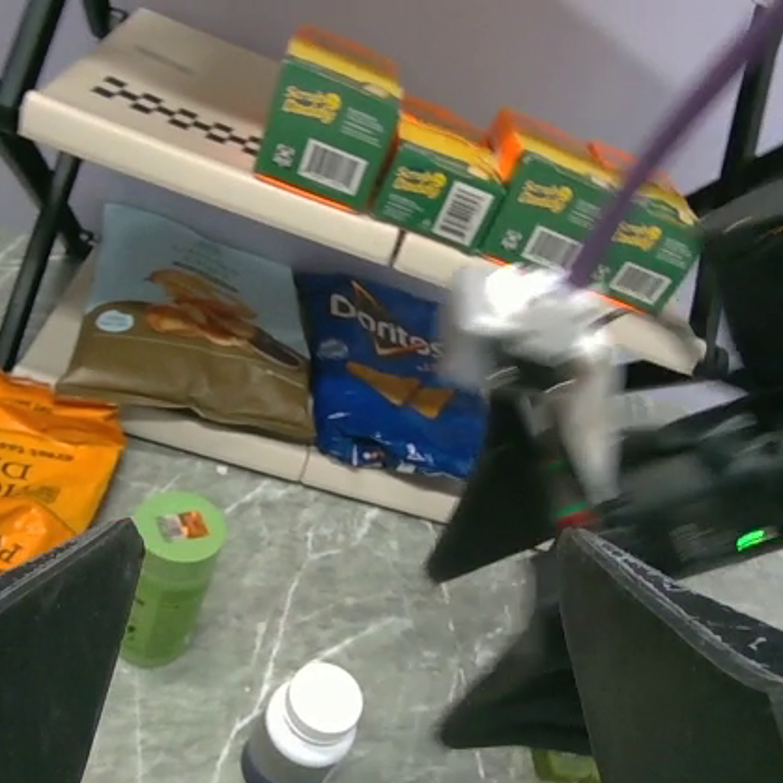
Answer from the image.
How much lateral travel brings the tool tip in line with the white cap? (Unit: cm)

Left 2.0 cm.

Which way must you shift to be aligned with the white pill bottle: left or right?

Left.

how far ahead of the gripper tips is the white cap along its axis
(Unit: cm)

~5.7 cm.

